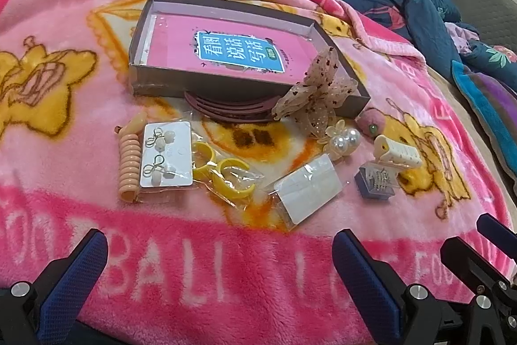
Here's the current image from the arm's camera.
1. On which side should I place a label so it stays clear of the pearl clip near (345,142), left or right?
left
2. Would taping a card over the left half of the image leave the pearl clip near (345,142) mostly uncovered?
yes
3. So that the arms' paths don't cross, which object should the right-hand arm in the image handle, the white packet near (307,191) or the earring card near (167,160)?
the white packet
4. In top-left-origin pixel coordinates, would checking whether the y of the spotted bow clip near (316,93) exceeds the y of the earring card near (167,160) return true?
no
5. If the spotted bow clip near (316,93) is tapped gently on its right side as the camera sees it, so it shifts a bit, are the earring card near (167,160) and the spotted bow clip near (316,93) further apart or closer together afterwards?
closer together
